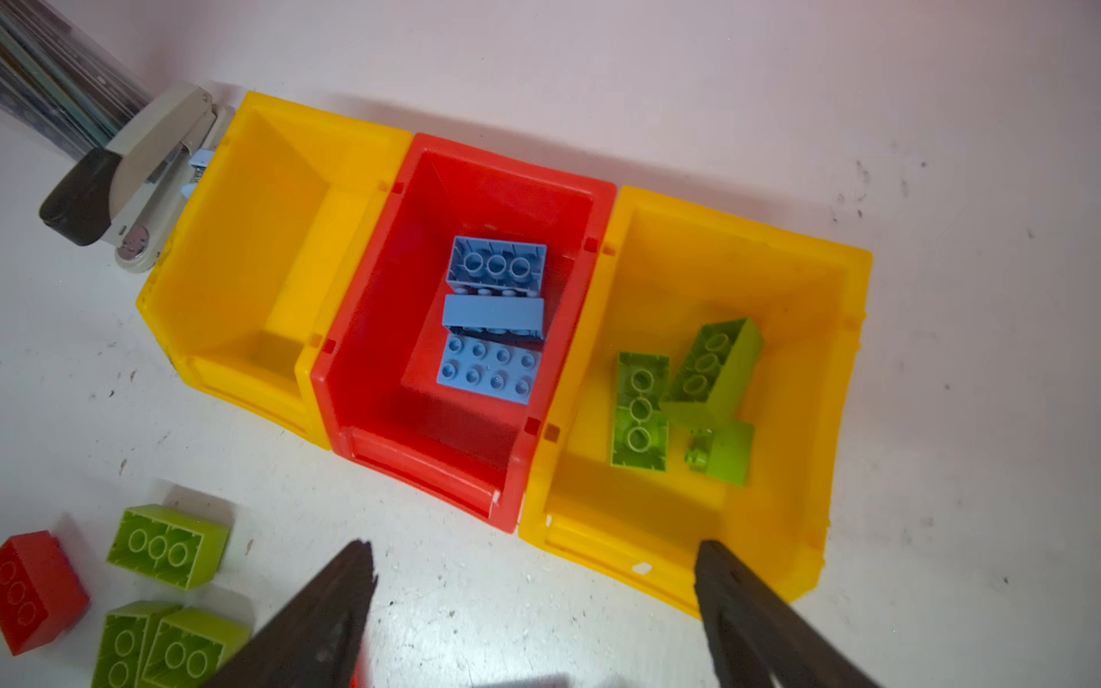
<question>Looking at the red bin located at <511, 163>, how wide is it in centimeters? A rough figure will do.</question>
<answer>Roughly 12 centimeters</answer>
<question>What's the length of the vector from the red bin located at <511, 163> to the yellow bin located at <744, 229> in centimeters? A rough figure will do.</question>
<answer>Roughly 12 centimeters</answer>
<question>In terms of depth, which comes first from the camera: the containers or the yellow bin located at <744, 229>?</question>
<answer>The yellow bin</answer>
